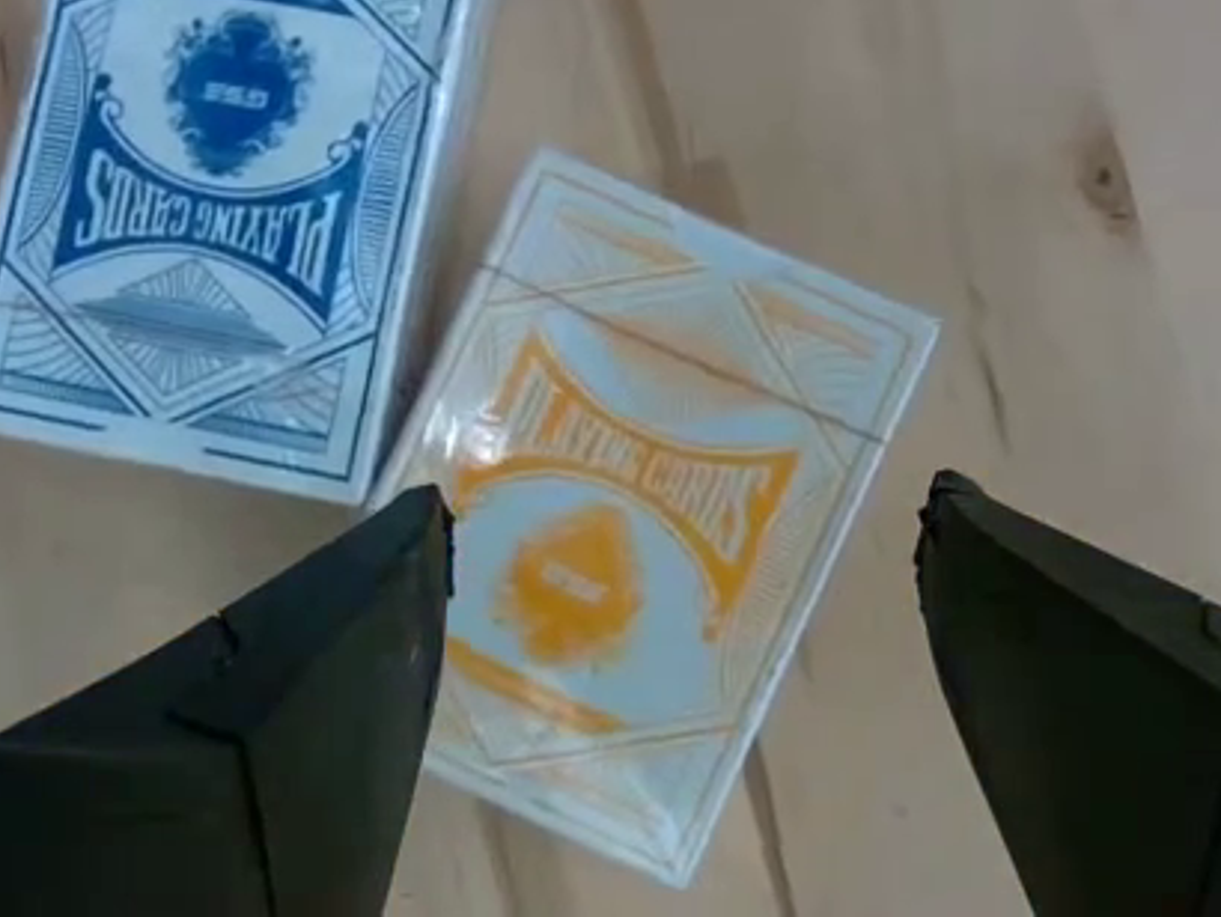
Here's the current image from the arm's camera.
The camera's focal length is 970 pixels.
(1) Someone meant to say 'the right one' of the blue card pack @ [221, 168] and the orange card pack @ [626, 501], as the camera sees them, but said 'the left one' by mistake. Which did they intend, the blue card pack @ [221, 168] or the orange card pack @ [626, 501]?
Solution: The orange card pack
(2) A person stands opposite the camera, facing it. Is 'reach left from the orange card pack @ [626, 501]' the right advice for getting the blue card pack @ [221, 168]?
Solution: No
